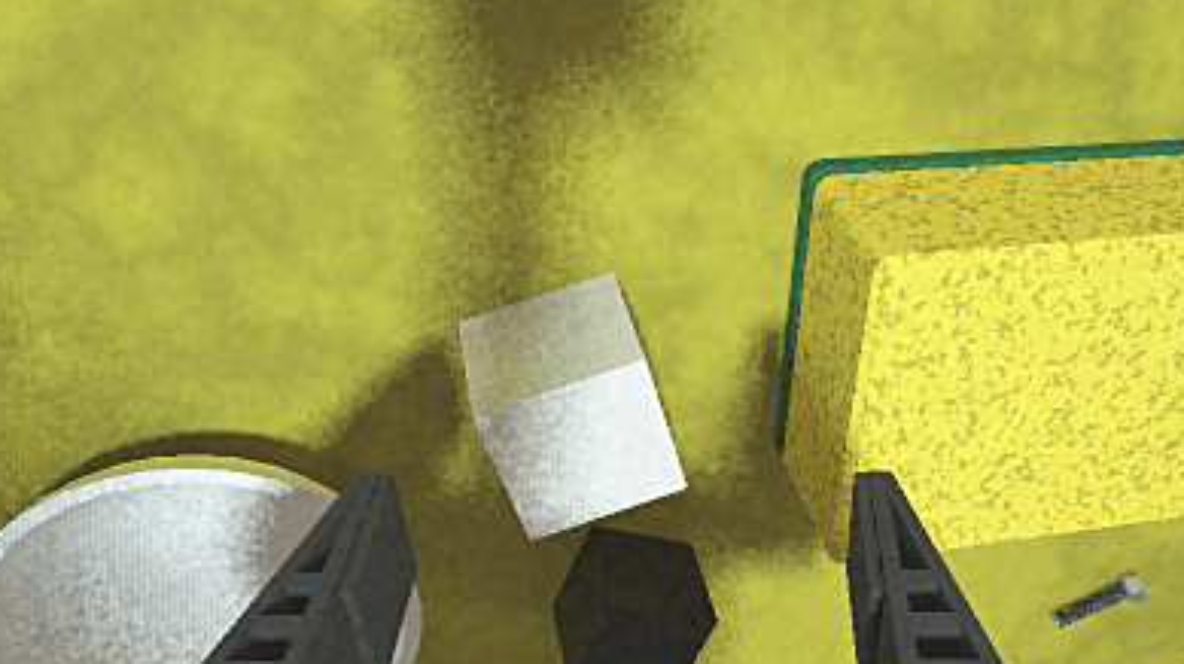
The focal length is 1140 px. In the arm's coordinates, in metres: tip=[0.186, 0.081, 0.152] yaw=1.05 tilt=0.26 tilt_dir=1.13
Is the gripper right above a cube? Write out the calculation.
Cube: at (567, 406)
Spot straight below the gripper: (543, 229)
Gap right in the picture ≈ -0.001 m
Gap up in the picture ≈ -0.018 m
Picture right, in the arm's axes = (cos(yaw), sin(yaw)) = (cos(1.05), sin(1.05)) = (0.498, 0.867)
Picture up, in the arm's axes = (-sin(yaw), cos(yaw)) = (-0.867, 0.498)
Move = gap right × picture right + gap up × picture up = -0.001 × (0.498, 0.867) + (-0.018) × (-0.867, 0.498) = (0.015, -0.010) m
New position = tip + move = (0.186, 0.081) + (0.015, -0.010) = (0.201, 0.071) m
Length of the move = √(0.015² + (-0.010)²) = 0.018 m
Lined up (within 0.02 m)? 0.018 < 0.02, so yes
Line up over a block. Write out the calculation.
Block: at (631, 613)
Spot straight below the gripper: (543, 229)
Gap right in the picture ≈ 0.008 m
Gap up in the picture ≈ -0.078 m
Picture right, in the arm's axes = (cos(yaw), sin(yaw)) = (cos(1.05), sin(1.05)) = (0.498, 0.867)
Picture up, in the arm's axes = (-sin(yaw), cos(yaw)) = (-0.867, 0.498)
Move = gap right × picture right + gap up × picture up = 0.008 × (0.498, 0.867) + (-0.078) × (-0.867, 0.498) = (0.072, -0.032) m
New position = tip + move = (0.186, 0.081) + (0.072, -0.032) = (0.258, 0.049) m
Length of the move = √(0.072² + (-0.032)²) = 0.079 m
Lined up to begin with (within 0.02 m)? 0.079 ≥ 0.02, so no
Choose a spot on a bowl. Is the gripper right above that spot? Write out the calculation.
Bowl: at (132, 592)
Spot straight below the gripper: (543, 229)
Gap right in the picture ≈ -0.091 m
Gap up in the picture ≈ -0.067 m
Picture right, in the arm's axes = (cos(yaw), sin(yaw)) = (cos(1.05), sin(1.05)) = (0.498, 0.867)
Picture up, in the arm's axes = (-sin(yaw), cos(yaw)) = (-0.867, 0.498)
Move = gap right × picture right + gap up × picture up = -0.091 × (0.498, 0.867) + (-0.067) × (-0.867, 0.498) = (0.013, -0.112) m
New position = tip + move = (0.186, 0.081) + (0.013, -0.112) = (0.199, -0.031) m
Length of the move = √(0.013² + (-0.112)²) = 0.113 m
Lined up (within 0.02 m)? 0.113 ≥ 0.02, so no
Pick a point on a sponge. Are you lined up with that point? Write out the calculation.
Sponge: at (1072, 330)
Spot straight below the gripper: (543, 229)
Gap right in the picture ≈ 0.088 m
Gap up in the picture ≈ -0.012 m
Picture right, in the arm's axes = (cos(yaw), sin(yaw)) = (cos(1.05), sin(1.05)) = (0.498, 0.867)
Picture up, in the arm's axes = (-sin(yaw), cos(yaw)) = (-0.867, 0.498)
Move = gap right × picture right + gap up × picture up = 0.088 × (0.498, 0.867) + (-0.012) × (-0.867, 0.498) = (0.054, 0.070) m
New position = tip + move = (0.186, 0.081) + (0.054, 0.070) = (0.240, 0.151) m
Length of the move = √(0.054² + 0.070²) = 0.088 m
Lined up (within 0.02 m)? 0.088 ≥ 0.02, so no
